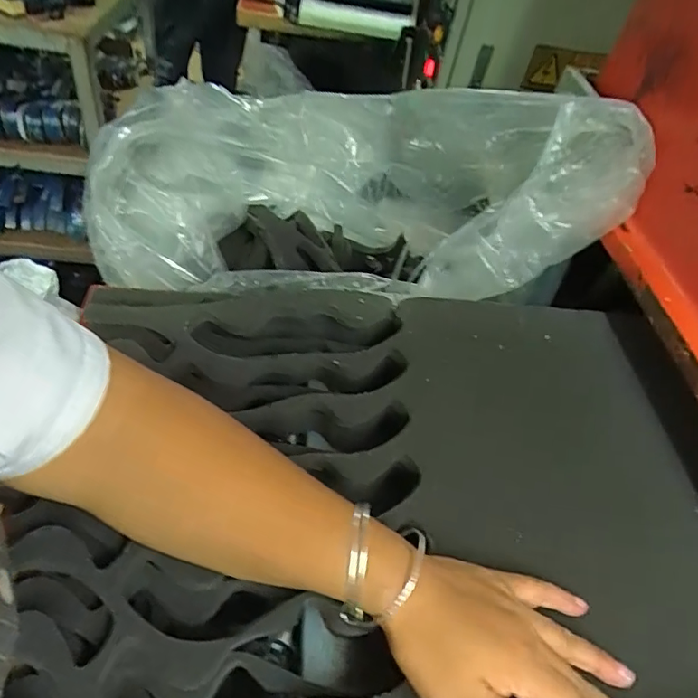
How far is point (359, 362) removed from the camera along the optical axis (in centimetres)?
47.1

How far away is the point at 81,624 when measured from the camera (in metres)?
0.326

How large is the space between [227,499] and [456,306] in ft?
1.031

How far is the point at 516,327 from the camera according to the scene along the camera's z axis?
1.687 ft

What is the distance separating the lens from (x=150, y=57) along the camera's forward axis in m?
1.393

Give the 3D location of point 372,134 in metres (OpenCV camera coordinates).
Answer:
(0.030, -0.267, 0.642)

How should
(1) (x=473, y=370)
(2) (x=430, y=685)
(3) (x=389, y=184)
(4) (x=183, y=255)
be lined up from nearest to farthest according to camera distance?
(2) (x=430, y=685) < (1) (x=473, y=370) < (4) (x=183, y=255) < (3) (x=389, y=184)

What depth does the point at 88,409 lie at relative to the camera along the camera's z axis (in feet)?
0.940

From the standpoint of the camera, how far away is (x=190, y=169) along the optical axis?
0.598 m

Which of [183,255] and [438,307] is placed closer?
[438,307]

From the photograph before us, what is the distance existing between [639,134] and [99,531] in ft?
1.962

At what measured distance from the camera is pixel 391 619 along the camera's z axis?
293 mm

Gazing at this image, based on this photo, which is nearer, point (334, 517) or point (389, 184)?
point (334, 517)

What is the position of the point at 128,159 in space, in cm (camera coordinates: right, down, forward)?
(-24.4, -21.0, 57.3)

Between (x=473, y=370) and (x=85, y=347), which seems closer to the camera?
(x=85, y=347)

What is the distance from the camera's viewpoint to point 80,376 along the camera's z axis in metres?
0.282

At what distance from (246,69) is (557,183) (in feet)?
6.537

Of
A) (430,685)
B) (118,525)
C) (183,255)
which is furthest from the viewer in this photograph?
(183,255)

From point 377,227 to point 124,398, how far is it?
21.37 inches

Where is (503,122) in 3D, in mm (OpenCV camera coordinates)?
(174, -256, 584)

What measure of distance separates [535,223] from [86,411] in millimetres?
436

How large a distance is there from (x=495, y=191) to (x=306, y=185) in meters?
0.256

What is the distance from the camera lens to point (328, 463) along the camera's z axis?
39.8cm
